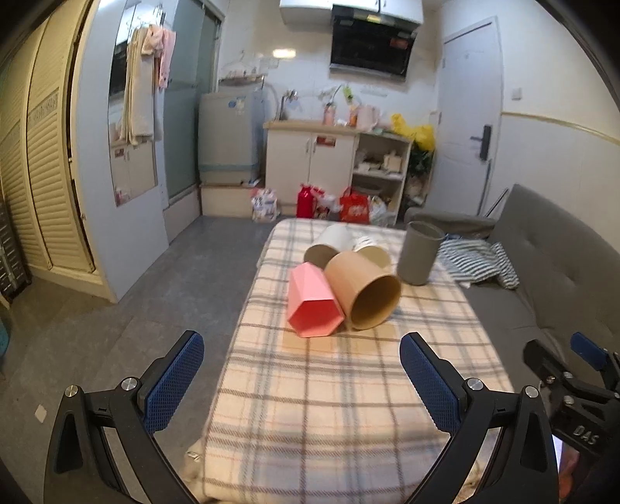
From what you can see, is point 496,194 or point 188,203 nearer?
point 496,194

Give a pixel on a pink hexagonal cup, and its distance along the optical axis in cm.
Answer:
[312,305], 27.6 cm

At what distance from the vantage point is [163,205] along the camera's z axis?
1379 millimetres

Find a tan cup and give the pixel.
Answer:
(365, 291)

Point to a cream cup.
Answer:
[373, 254]

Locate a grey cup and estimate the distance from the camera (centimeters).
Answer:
(420,252), 37.7 centimeters

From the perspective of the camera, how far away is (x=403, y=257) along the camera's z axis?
0.410m

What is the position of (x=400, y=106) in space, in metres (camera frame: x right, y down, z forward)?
(0.938, -1.510, 1.758)

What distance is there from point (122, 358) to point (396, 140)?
243.7 centimetres

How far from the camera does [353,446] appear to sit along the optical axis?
17.7 centimetres

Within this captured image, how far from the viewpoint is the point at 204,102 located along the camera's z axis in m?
1.435

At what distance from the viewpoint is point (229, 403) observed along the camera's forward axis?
210mm

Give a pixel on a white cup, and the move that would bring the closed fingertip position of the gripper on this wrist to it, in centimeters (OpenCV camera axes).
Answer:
(329, 244), offset (4.5, -6.8, 24.6)

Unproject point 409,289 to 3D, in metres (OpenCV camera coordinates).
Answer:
(0.199, 0.044, 0.405)

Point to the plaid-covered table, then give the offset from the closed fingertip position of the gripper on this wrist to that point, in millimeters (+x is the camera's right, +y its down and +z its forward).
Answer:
[349,387], offset (54, 103, 109)

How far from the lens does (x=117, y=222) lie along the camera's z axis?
2.985ft

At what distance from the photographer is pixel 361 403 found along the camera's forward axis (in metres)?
0.221

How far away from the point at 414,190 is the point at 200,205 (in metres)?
2.012

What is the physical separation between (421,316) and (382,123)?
1.942 m

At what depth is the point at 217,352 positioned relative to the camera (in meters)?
0.831

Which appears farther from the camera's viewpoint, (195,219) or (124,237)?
(195,219)

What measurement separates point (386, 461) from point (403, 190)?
7.563 feet

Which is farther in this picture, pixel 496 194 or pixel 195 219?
pixel 195 219
